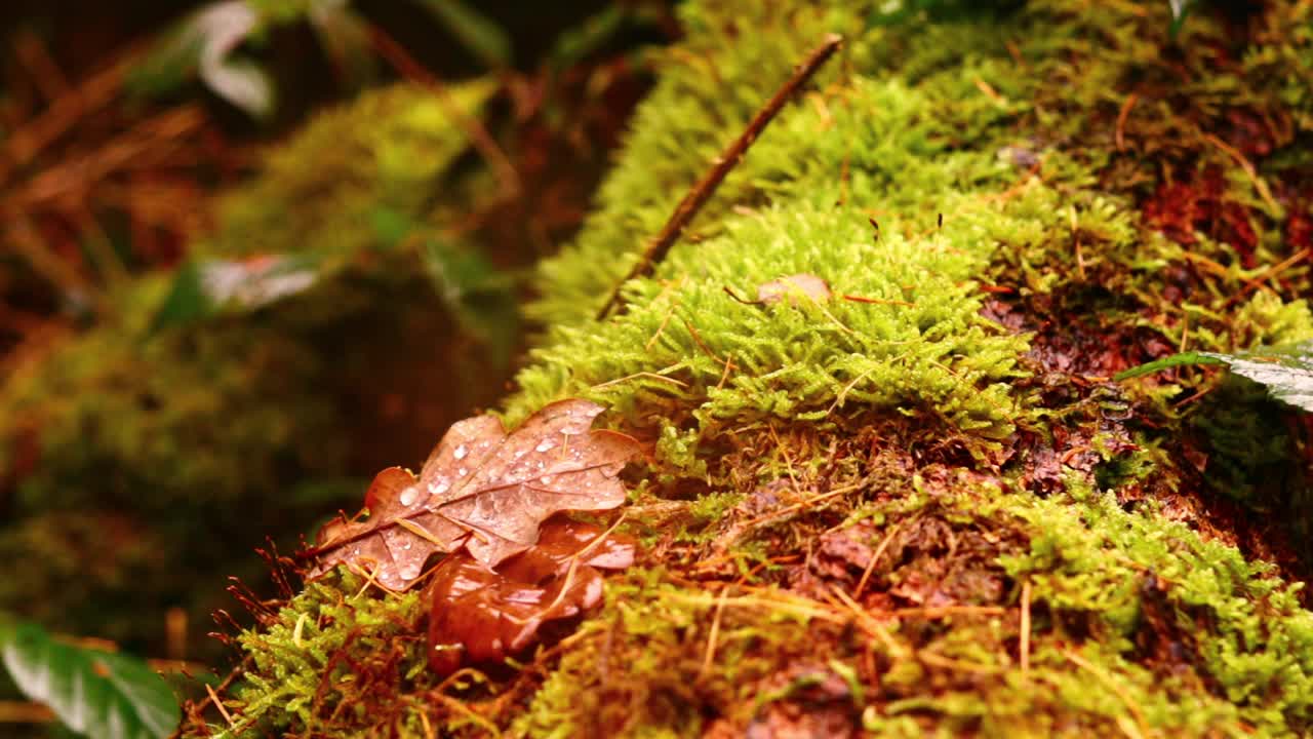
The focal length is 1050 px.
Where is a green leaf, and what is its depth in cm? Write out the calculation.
Location: (234, 286)
Endpoints: (160, 305), (320, 265)
Size in pixels = sqrt((320 - 160)**2 + (305 - 265)**2) = 165 px
Actual size ~ 5.7 cm
Depth = focal length * actual size / size in pixels = 1050 * 5.7 / 165 = 36.3 cm
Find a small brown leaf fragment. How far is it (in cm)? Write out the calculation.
Location: (482, 494)
Endpoints: (312, 572), (632, 438)
Size in pixels = sqrt((632 - 312)**2 + (572 - 438)**2) = 347 px
Actual size ~ 6.6 cm
Depth = focal length * actual size / size in pixels = 1050 * 6.6 / 347 = 20.0 cm
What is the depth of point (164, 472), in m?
0.415
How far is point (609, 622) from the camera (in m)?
0.175
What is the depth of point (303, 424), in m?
0.434
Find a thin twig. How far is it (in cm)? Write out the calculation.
Location: (721, 169)
Endpoints: (598, 317), (834, 36)
Size in pixels = sqrt((834 - 598)**2 + (317 - 36)**2) = 367 px
Actual size ~ 9.2 cm
Depth = focal length * actual size / size in pixels = 1050 * 9.2 / 367 = 26.3 cm
